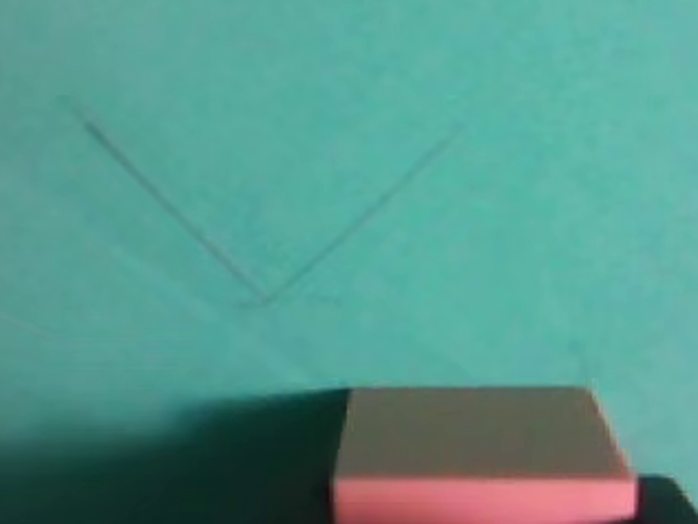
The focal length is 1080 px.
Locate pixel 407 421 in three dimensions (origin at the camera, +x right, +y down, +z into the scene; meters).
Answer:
(0.007, 0.018, 0.123)

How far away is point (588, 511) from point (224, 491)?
0.05 meters

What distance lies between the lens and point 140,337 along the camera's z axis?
13.6 cm

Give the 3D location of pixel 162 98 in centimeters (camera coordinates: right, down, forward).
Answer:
(-2.1, -1.9, 12.9)

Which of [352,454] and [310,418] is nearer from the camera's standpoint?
[352,454]

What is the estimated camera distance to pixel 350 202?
0.13 metres

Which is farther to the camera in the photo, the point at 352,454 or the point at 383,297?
the point at 383,297

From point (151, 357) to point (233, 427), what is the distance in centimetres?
1.3

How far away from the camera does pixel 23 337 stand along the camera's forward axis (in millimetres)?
136

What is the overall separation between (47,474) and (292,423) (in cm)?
3.0

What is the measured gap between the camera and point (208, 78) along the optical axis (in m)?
0.13

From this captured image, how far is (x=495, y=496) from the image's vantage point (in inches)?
4.14

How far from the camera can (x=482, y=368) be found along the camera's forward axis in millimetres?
135

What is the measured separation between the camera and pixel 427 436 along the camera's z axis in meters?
0.12

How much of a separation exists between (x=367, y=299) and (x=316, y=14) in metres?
0.04

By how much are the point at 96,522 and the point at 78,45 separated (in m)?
0.06

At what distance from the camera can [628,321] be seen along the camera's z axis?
0.13m

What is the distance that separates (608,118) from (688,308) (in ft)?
0.09

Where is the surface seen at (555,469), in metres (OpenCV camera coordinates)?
(0.021, 0.021, 0.107)

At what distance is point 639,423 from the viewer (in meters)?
0.14

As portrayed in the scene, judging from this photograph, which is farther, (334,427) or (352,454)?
(334,427)
